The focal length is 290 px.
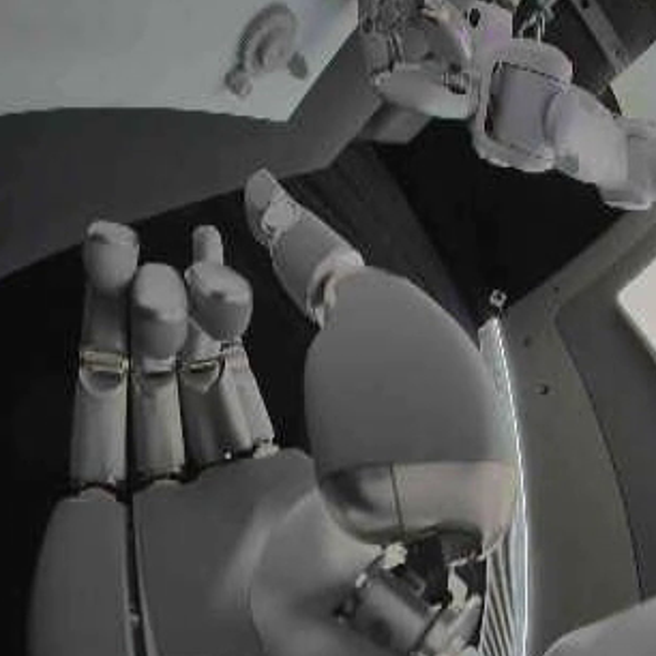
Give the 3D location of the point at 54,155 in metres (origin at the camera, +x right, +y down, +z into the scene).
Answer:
(-0.183, -0.091, 0.123)

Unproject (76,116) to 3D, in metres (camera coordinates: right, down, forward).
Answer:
(-0.160, -0.108, 0.118)

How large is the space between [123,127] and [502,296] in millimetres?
4132

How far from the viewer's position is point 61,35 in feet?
0.23

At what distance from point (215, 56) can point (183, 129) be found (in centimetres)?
7.2

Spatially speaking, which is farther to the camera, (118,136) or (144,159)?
(144,159)

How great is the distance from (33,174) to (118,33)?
100 mm

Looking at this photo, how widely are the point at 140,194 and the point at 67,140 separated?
12.4 centimetres

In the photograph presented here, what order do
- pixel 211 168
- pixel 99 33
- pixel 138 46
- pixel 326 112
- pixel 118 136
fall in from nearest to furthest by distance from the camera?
pixel 99 33 < pixel 138 46 < pixel 118 136 < pixel 211 168 < pixel 326 112

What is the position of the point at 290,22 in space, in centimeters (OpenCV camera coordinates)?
(-2.4, -20.8, 19.1)

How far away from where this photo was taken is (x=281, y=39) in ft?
0.65

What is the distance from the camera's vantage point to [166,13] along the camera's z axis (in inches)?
4.50

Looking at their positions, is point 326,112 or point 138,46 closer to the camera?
point 138,46

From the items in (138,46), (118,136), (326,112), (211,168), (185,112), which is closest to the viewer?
(138,46)

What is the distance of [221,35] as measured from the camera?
164 millimetres

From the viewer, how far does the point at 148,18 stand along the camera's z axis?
108 mm

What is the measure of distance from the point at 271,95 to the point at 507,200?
342.6 centimetres

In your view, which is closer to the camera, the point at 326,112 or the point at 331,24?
the point at 331,24

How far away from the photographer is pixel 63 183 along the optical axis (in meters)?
0.15

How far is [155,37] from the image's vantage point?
0.401 feet

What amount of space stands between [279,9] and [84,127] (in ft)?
0.57

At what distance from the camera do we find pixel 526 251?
10.068ft

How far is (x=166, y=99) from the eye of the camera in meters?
0.17
